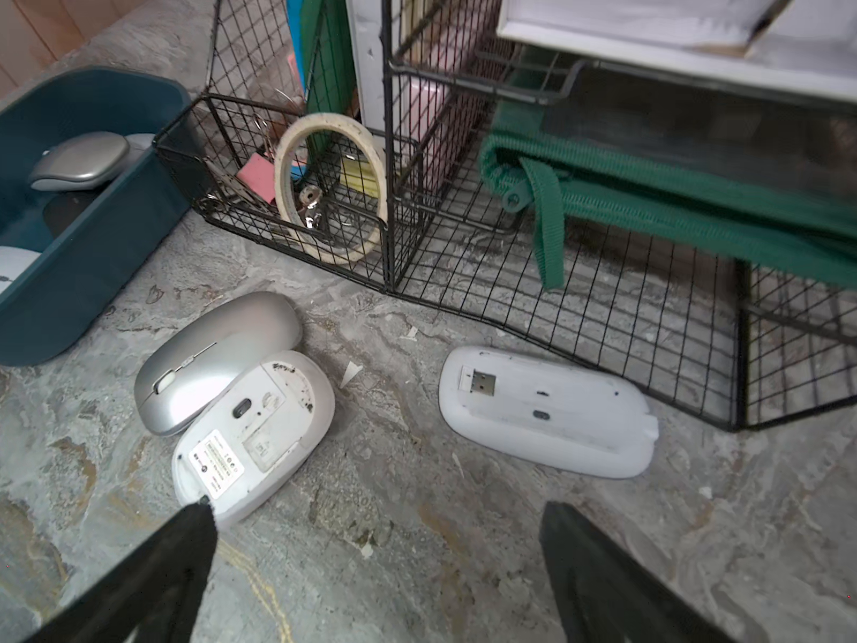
Prompt: what depth is the silver mouse near column 253, row 327 at
Measure in cm. Answer in a sentence.
Response: The camera is 23.8 cm from the silver mouse near column 253, row 327.

Prompt: Tell me if the white mouse near column 249, row 440 is wider than 10 cm. Yes or no?
Response: No.

